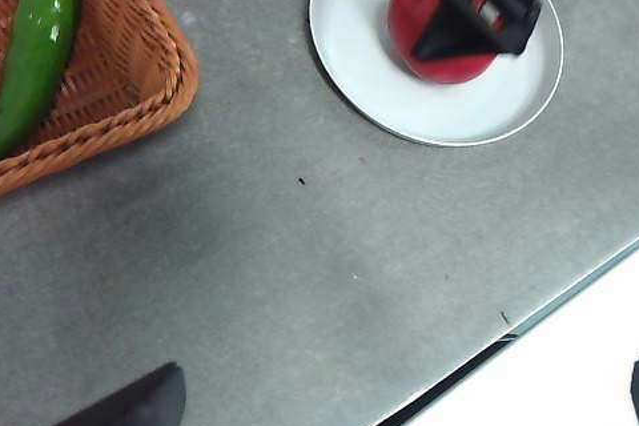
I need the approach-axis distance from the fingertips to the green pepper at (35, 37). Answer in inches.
About 9.8 inches along the axis.
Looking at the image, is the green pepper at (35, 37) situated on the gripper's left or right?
Looks like left.
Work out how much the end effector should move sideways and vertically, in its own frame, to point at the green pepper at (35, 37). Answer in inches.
Move the gripper 8.3 inches to the left and 2.1 inches up.
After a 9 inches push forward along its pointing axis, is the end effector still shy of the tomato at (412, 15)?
yep
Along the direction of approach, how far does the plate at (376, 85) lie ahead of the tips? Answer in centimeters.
32.4 centimeters from the fingertips.
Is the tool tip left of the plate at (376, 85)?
nope
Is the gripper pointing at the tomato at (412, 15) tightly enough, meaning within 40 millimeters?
nope
